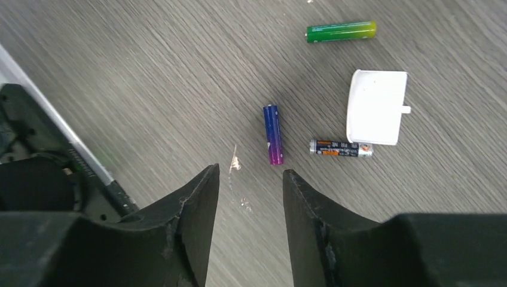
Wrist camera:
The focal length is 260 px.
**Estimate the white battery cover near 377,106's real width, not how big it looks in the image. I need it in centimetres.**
roughly 4.1cm

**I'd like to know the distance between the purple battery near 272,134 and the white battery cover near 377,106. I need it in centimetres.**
roughly 7.4cm

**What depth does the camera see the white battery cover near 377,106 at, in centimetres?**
roughly 17.4cm

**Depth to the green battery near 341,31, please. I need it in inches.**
roughly 6.5in

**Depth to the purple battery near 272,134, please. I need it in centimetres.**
roughly 18.7cm

